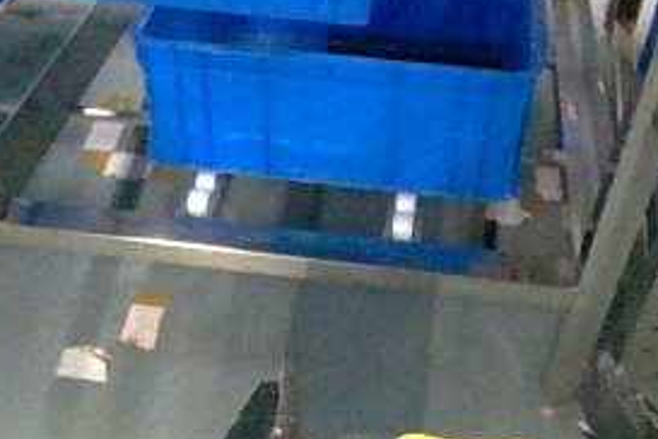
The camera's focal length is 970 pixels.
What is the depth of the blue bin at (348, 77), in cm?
100.2
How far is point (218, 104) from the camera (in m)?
1.035
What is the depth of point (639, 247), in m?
1.080
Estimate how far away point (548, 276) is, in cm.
101.2
